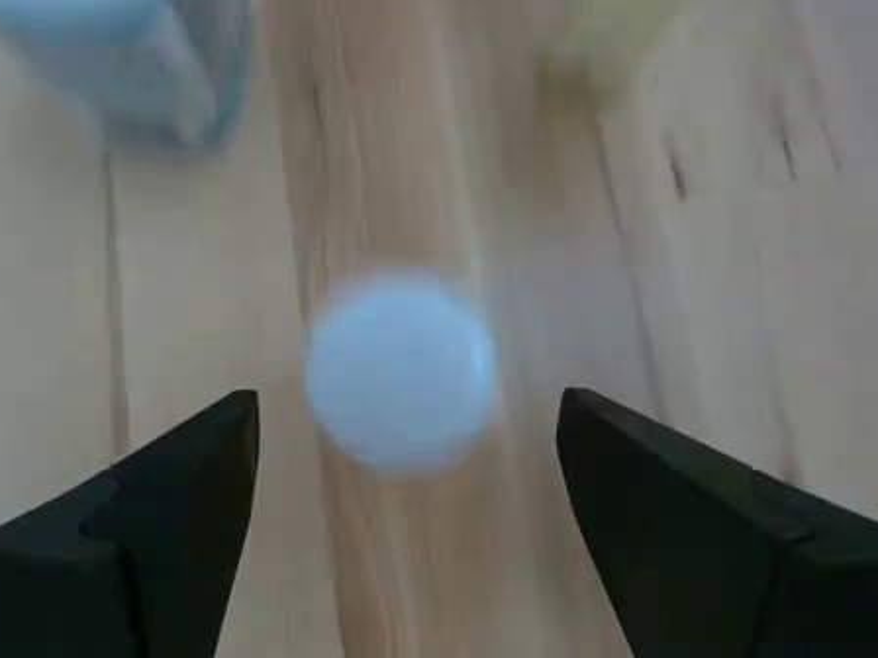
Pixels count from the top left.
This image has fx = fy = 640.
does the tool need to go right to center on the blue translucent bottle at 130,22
no
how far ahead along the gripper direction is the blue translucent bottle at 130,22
1.1 in
